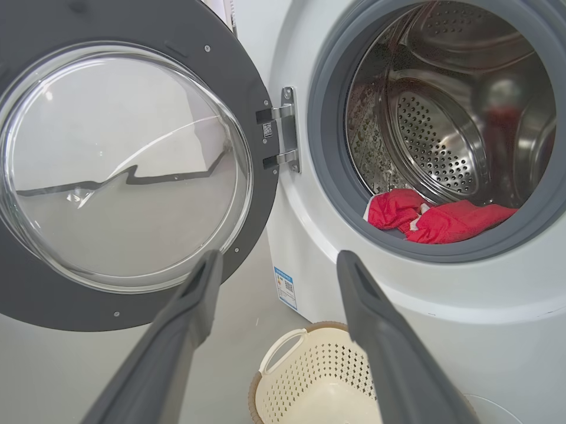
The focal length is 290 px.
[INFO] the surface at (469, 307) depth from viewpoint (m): 0.386
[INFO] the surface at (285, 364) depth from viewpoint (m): 0.504
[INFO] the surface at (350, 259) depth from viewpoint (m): 0.097
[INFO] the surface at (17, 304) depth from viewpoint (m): 0.322
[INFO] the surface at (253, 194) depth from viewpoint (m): 0.505
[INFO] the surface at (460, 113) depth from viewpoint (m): 0.661
